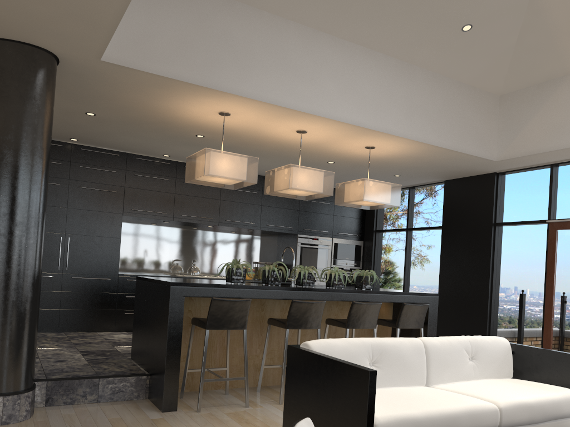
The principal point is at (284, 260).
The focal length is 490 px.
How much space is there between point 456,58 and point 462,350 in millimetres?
3357

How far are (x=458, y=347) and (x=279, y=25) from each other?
3232mm

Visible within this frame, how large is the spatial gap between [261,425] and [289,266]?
15.6 feet

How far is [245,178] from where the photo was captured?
4686 mm

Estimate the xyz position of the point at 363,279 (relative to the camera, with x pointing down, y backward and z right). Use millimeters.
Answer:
(211, -5346, 857)

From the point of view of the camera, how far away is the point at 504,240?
6.61 m

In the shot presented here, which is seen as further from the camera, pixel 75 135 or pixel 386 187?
pixel 75 135

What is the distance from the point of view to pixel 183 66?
4074mm

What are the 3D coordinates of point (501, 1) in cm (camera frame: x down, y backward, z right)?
(-241, -457, 201)

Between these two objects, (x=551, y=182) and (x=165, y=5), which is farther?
(x=551, y=182)

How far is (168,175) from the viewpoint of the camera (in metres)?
7.15

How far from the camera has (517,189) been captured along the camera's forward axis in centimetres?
648

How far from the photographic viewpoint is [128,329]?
22.7 feet

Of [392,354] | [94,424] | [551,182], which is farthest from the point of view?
[551,182]

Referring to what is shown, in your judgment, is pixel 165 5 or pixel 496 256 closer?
pixel 165 5

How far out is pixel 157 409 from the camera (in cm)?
409

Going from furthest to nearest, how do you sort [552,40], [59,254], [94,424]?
[59,254] → [552,40] → [94,424]

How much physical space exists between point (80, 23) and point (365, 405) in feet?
9.62

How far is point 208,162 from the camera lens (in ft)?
14.7

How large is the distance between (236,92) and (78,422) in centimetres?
298

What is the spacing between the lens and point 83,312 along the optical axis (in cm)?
660

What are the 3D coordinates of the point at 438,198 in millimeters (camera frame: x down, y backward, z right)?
(-972, -7655, 2389)

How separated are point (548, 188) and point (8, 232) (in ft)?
19.4
